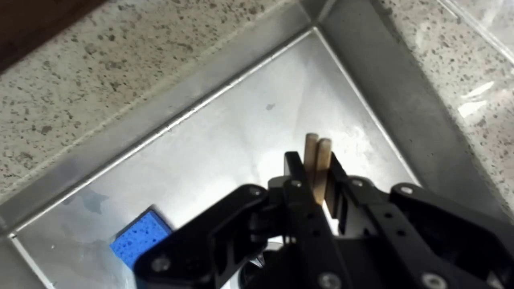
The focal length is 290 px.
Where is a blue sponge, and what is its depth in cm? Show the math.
Pixel: (147, 230)
Edges: (118, 257), (161, 218)
Apparent size = sqrt((161 - 118)**2 + (257 - 218)**2) = 58 px
Actual size ~ 7.9 cm
Depth = focal length * actual size / apparent size = 290 * 7.9 / 58 = 39.5 cm
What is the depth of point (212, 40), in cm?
25.4
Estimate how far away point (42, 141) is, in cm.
25.8
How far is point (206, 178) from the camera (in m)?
0.417
